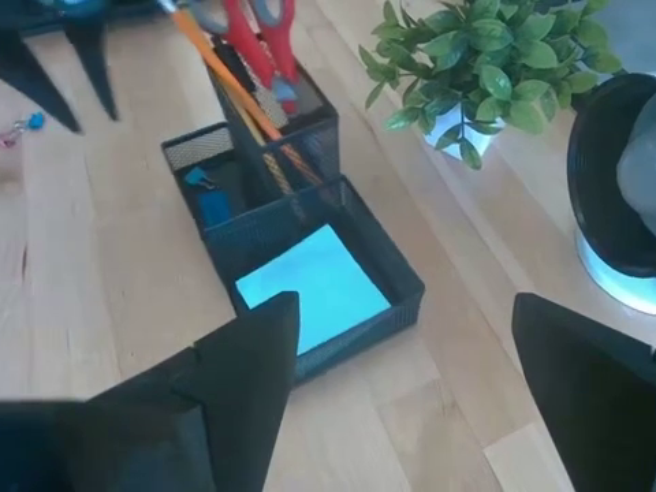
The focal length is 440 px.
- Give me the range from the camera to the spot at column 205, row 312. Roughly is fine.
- Its depth is about 0.31 m.
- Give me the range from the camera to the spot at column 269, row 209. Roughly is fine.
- Its depth is about 0.30 m.
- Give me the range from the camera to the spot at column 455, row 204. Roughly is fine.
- Its depth is about 0.35 m.
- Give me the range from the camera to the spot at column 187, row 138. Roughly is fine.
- Its depth is about 0.37 m.
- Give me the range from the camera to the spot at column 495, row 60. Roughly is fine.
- Its depth is about 0.27 m.
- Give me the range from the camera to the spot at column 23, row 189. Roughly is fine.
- Its depth is about 0.38 m.
